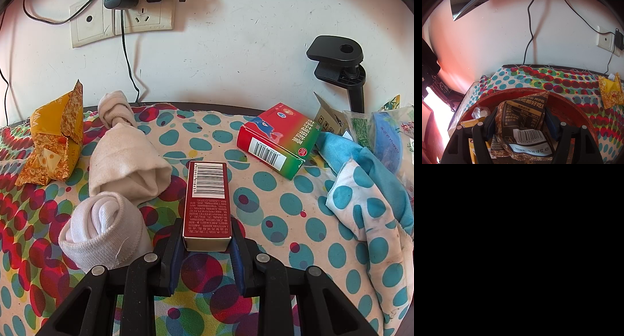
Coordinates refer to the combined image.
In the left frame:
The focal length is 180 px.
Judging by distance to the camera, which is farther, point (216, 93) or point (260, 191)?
point (216, 93)

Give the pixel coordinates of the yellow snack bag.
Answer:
(54, 139)

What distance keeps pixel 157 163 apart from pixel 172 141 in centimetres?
7.4

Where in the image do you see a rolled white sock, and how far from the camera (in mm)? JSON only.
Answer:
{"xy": [103, 234], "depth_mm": 71}

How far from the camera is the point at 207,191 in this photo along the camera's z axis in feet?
0.38

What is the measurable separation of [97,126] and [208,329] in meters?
0.26

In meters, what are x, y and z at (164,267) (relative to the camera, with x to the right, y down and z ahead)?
(-0.019, 0.045, 0.069)

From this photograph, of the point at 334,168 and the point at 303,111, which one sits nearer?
the point at 334,168

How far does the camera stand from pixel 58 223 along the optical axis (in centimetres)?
11.2

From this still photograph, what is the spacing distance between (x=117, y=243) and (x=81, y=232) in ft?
0.07

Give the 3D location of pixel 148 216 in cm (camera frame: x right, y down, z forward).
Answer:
(-4.6, 3.8, 13.0)

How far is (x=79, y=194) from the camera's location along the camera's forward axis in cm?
13.7

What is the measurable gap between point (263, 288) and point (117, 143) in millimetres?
130

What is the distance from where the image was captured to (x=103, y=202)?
0.08 metres

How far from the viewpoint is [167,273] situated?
66mm

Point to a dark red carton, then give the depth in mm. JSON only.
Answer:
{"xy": [208, 200], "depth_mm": 111}

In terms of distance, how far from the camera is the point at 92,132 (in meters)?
0.20

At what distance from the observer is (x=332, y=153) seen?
0.605 ft

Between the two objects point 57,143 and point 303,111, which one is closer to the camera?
point 57,143

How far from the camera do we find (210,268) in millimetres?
107
